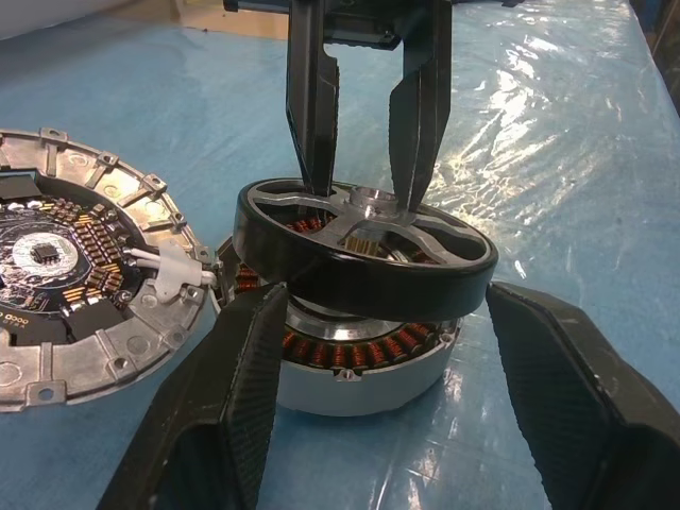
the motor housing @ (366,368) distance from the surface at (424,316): 3 cm.
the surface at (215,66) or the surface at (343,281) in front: The surface at (343,281).
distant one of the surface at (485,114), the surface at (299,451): The surface at (485,114).
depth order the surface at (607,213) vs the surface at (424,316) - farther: The surface at (607,213).
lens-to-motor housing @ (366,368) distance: 13 cm.
